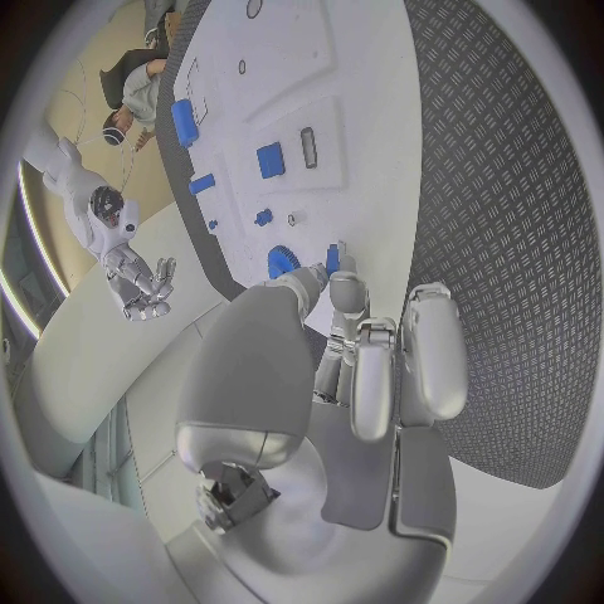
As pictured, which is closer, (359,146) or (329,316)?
(359,146)

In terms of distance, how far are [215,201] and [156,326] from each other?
1.48 meters

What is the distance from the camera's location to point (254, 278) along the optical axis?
12.45 inches

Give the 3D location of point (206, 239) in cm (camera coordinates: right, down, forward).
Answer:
(-27.8, -15.0, 42.1)

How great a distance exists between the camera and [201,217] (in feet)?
1.21

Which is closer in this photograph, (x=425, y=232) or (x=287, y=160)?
(x=425, y=232)

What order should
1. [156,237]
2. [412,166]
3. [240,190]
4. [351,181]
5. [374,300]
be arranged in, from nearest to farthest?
[412,166]
[351,181]
[374,300]
[240,190]
[156,237]

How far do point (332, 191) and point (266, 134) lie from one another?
0.255 ft

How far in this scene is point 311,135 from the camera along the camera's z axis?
0.323 ft

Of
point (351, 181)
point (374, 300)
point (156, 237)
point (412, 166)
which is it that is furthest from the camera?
point (156, 237)

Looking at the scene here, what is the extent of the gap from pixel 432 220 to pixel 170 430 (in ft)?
4.59

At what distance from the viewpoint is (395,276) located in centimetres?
12.4

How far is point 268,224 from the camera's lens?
20.1 centimetres

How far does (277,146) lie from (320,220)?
0.212 feet

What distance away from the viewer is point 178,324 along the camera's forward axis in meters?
1.32

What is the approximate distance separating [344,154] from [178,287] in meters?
1.65

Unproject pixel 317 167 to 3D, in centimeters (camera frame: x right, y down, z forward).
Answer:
(1.0, -8.3, 11.2)

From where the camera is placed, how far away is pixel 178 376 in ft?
3.53

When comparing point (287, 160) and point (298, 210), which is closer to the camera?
point (287, 160)

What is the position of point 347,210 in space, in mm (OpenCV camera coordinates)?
(34, -60, 123)

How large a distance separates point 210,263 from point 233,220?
1.156 feet

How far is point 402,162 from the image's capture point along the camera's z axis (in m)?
0.08

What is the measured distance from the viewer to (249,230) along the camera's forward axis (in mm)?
239
